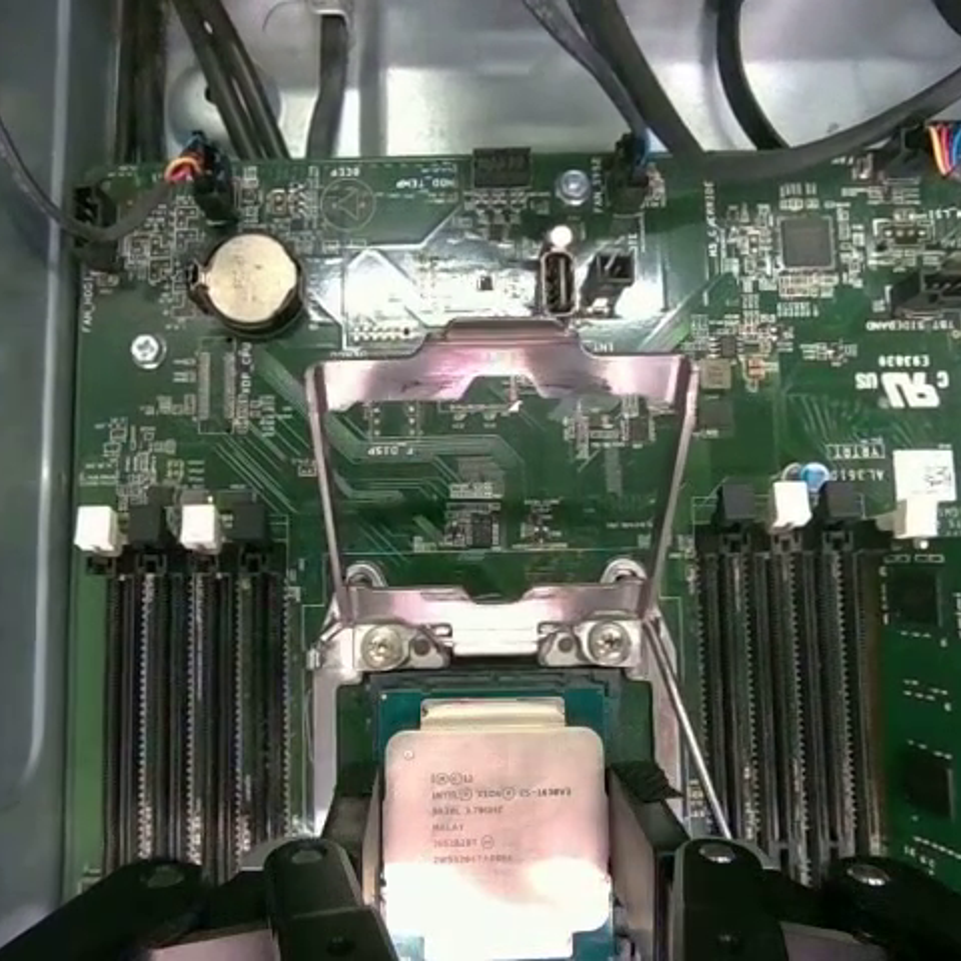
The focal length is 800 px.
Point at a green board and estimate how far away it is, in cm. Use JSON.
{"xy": [495, 491], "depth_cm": 17.1}
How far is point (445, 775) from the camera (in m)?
0.153
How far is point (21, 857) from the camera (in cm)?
15.2
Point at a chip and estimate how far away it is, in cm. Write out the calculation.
Location: (805, 235)
Endpoints: (781, 243), (833, 243)
Span in pixels = 833 − 781 = 52 px
Physical span ≈ 1.2 cm
Depth = focal length × physical span ÷ span in pixels = 800 × 1.2 ÷ 52 = 18.5 cm
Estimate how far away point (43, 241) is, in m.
0.166
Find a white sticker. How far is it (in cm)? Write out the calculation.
Location: (921, 471)
Endpoints: (893, 475), (955, 475)
Span in pixels = 955 − 893 = 62 px
Physical span ≈ 1.4 cm
Depth = focal length × physical span ÷ span in pixels = 800 × 1.4 ÷ 62 = 18.1 cm
